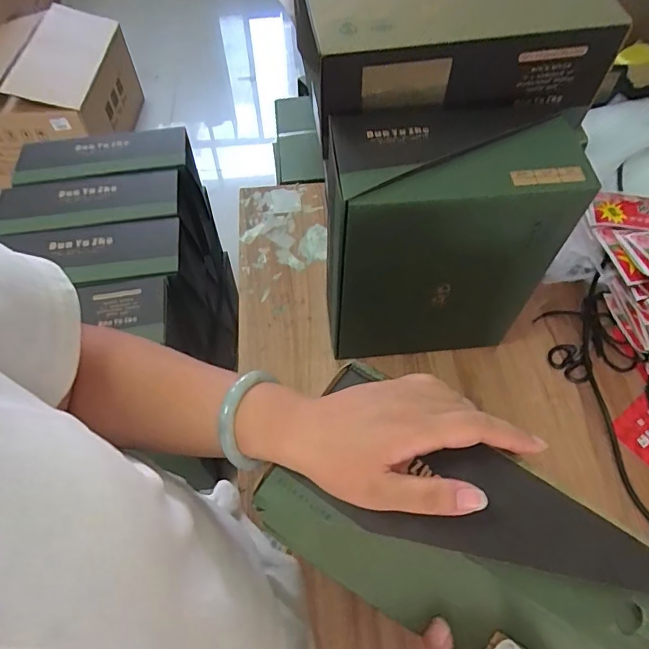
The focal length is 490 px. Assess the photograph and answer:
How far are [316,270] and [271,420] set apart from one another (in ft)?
1.788

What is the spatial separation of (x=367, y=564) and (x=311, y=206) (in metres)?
0.736

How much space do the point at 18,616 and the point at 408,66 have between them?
540 millimetres

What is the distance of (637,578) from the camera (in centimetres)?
29.8

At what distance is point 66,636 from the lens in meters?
0.183

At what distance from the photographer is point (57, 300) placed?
0.321 m

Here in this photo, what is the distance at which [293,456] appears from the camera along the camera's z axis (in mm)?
305

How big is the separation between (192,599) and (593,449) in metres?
0.599

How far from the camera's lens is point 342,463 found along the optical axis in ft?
0.952

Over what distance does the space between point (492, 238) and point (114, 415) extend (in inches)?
16.24

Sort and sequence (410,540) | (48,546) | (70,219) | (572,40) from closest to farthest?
(48,546), (410,540), (572,40), (70,219)

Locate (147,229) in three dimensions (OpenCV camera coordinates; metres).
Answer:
(-0.314, -0.169, 0.873)

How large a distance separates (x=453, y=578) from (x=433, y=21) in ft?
1.729

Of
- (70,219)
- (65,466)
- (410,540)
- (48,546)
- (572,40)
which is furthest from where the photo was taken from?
(70,219)

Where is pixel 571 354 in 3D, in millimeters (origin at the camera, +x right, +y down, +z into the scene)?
(373, 46, 740)

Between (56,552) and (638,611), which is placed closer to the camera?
(56,552)

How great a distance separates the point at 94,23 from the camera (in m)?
2.022

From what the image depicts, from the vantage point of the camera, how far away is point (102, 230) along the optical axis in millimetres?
879

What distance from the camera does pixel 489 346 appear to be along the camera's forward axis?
729 mm

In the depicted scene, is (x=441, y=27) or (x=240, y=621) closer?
(x=240, y=621)

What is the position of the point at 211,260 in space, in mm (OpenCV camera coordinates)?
(-290, -164, 1257)

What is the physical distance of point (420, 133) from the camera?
1.663 ft
